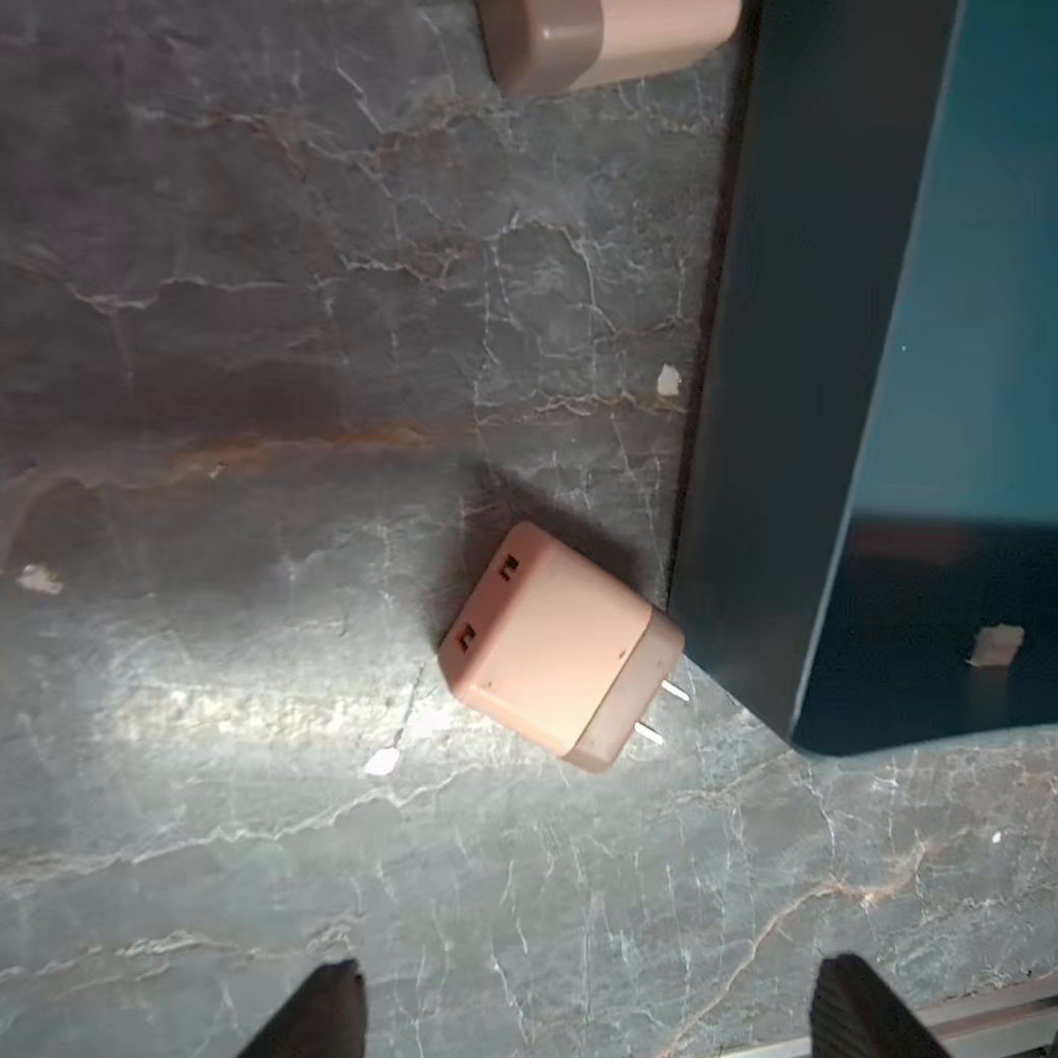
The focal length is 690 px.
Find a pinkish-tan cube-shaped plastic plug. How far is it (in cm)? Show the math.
Pixel: (558, 650)
Opposite edges: (470, 596), (647, 706)
Size in the image = √((647 − 470)² + (706 − 596)²) = 208 px
Real size ≈ 4.9 cm
Distance from the camera = focal length × real size ÷ size in the image = 690 × 4.9 ÷ 208 = 16.3 cm
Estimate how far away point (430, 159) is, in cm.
14.3
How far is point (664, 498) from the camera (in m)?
0.185
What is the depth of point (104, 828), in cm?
15.4
